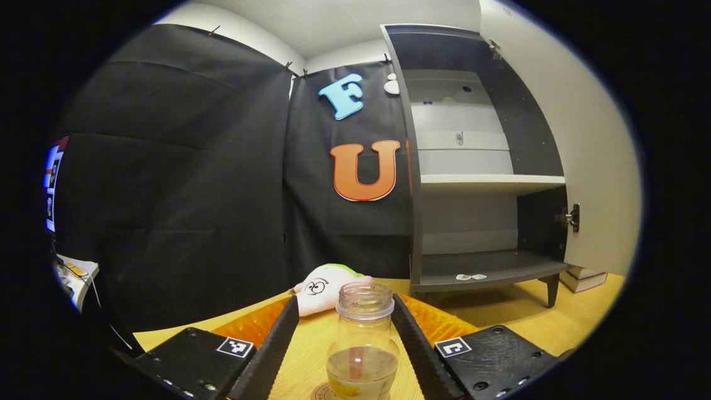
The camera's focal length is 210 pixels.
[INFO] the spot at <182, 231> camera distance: 56 cm
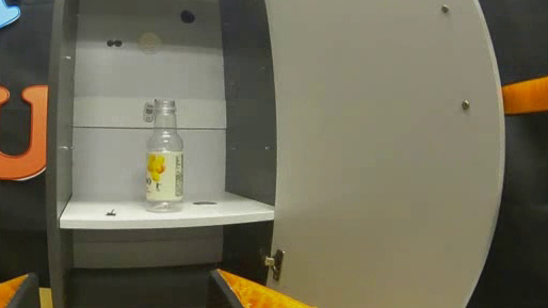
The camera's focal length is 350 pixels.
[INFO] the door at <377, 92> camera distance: 28 cm
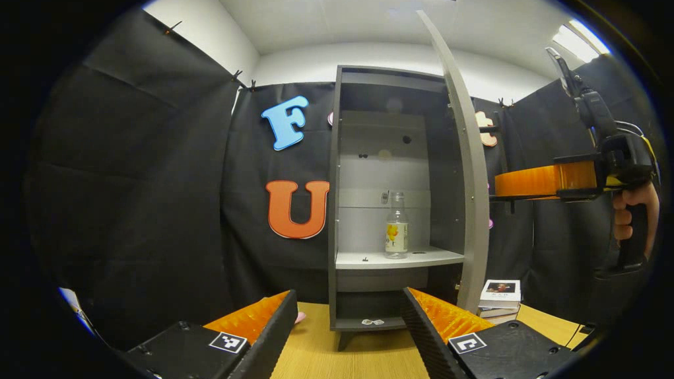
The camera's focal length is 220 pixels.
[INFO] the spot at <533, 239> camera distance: 79 cm
